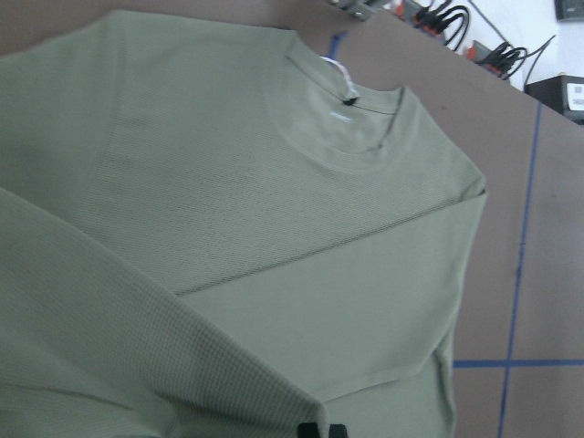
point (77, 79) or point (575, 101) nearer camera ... point (77, 79)
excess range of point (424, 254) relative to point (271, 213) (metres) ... 0.11
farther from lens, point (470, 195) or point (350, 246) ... point (470, 195)
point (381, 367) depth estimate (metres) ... 0.48
